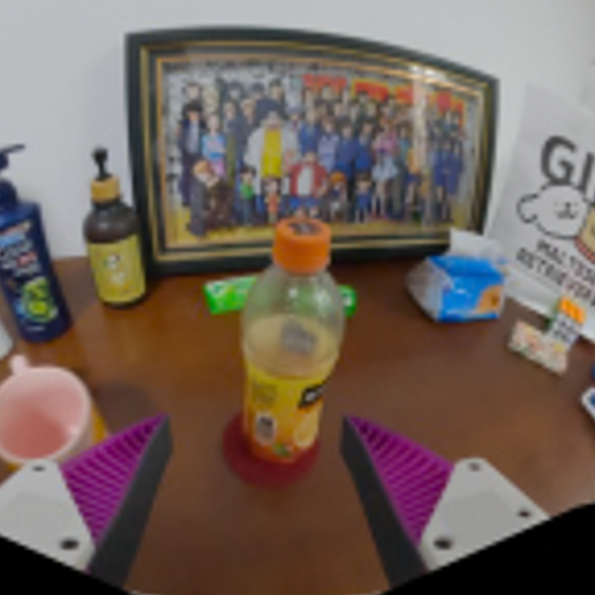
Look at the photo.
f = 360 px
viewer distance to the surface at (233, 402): 35.5 centimeters.
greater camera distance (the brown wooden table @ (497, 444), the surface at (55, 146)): The surface at (55, 146).
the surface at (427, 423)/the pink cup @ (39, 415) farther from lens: The surface at (427, 423).
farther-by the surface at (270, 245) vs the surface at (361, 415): 18.6 centimeters.
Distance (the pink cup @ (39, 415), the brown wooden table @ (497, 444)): 45.0 centimeters.
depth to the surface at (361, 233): 57.3 centimeters.
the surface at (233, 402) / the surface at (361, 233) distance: 34.7 centimeters.
